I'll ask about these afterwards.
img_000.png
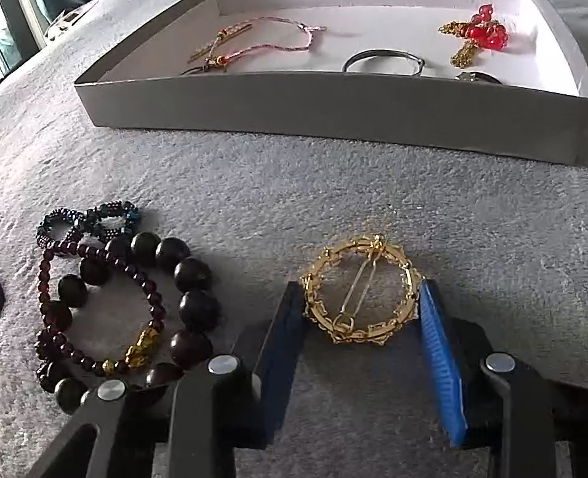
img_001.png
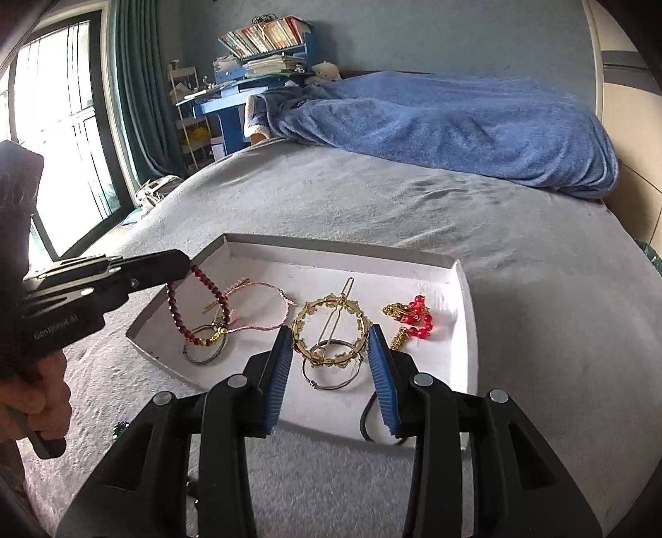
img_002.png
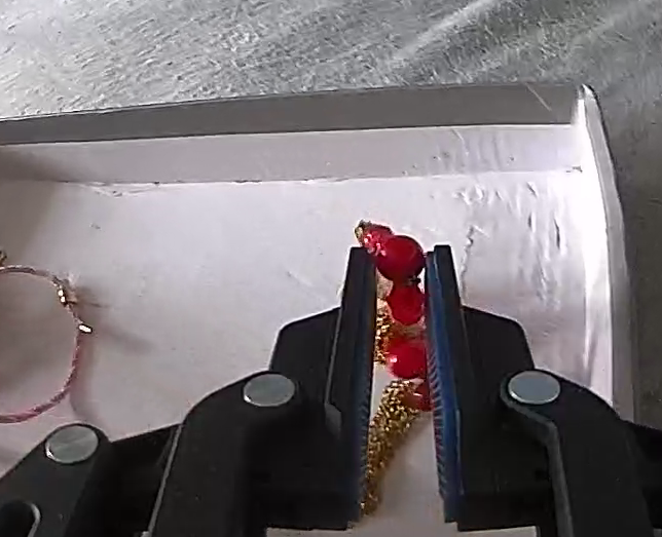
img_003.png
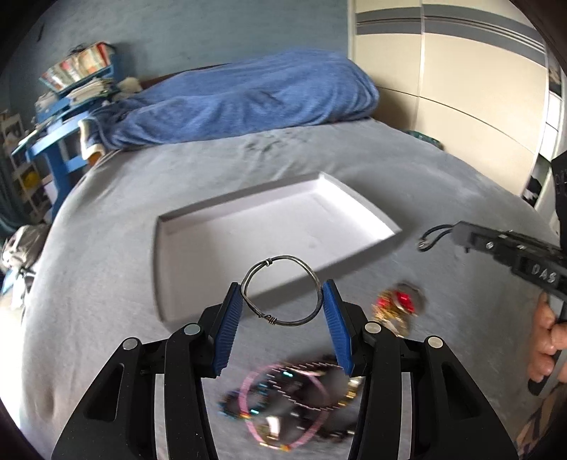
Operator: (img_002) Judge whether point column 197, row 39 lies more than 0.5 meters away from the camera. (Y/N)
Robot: N.
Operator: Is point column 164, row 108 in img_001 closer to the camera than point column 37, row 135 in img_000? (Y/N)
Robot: N.
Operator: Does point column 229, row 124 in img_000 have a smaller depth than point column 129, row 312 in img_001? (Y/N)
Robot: Y.
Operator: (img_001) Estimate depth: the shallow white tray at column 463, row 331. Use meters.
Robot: 0.183
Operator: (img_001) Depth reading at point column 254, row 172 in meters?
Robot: 0.640
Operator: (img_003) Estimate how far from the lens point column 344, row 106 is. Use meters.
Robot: 0.805
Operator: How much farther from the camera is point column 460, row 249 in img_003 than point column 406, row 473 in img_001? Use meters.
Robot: 0.143
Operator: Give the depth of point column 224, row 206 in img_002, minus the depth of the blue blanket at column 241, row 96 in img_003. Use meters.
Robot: -0.546
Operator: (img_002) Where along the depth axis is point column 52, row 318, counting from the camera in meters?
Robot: 0.218
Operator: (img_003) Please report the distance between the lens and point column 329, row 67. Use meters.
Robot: 0.788
